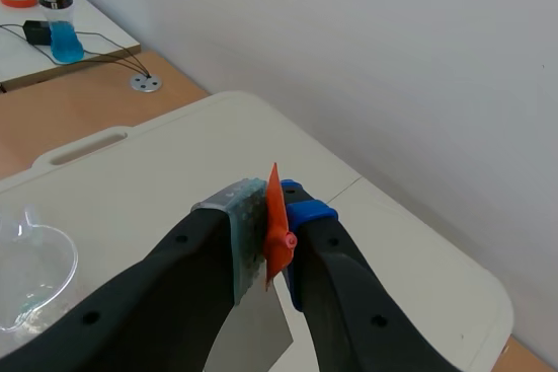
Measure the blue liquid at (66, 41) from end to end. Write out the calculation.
True size ≈ 9.2 cm
Edge pixels: (66, 22), (67, 62)
Size in the image = √((67 - 66)² + (62 - 22)²) = 40 px
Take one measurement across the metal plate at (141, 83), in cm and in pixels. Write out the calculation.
True size ≈ 7.3 cm
Edge pixels: (130, 83), (161, 83)
Size in the image = 161 - 130 = 31 px
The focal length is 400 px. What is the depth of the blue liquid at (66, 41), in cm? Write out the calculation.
Depth = focal length · true size / size in the image = 400 · 9.2 / 40 = 92.0 cm
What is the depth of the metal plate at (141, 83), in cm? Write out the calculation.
Depth = focal length · true size / size in the image = 400 · 7.3 / 31 = 94.2 cm
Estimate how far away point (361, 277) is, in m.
0.078
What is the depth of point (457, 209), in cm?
67.1
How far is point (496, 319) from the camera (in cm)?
47.4
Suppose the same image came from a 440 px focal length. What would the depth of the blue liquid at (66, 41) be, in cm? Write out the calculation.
Depth = focal length · true size / size in the image = 440 · 9.2 / 40 = 101.2 cm
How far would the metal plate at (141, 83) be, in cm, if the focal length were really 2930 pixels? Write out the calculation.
Depth = focal length · true size / size in the image = 2930 · 7.3 / 31 = 690.0 cm
